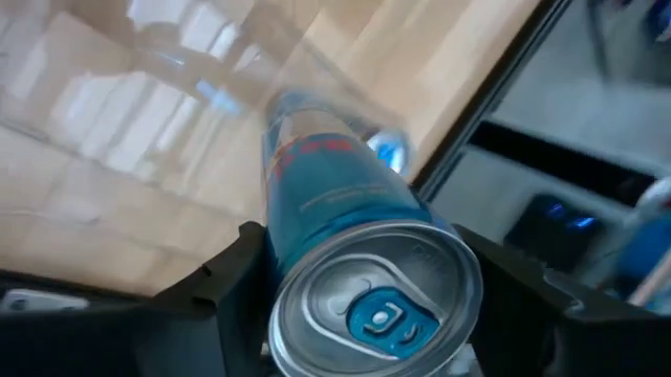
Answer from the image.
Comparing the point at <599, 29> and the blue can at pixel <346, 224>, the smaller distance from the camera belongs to the blue can at pixel <346, 224>.
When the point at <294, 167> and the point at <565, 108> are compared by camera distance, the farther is the point at <565, 108>.
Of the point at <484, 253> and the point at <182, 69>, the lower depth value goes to the point at <484, 253>.
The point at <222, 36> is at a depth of 27 cm.
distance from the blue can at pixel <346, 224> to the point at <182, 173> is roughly 26 cm
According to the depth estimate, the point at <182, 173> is 29 cm from the camera.
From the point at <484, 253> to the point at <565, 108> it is 278 cm.
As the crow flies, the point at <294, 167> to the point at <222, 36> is 21 cm.
